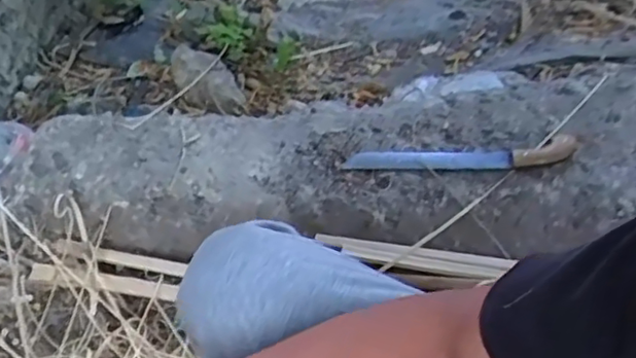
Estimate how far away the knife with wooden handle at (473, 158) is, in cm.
93.7
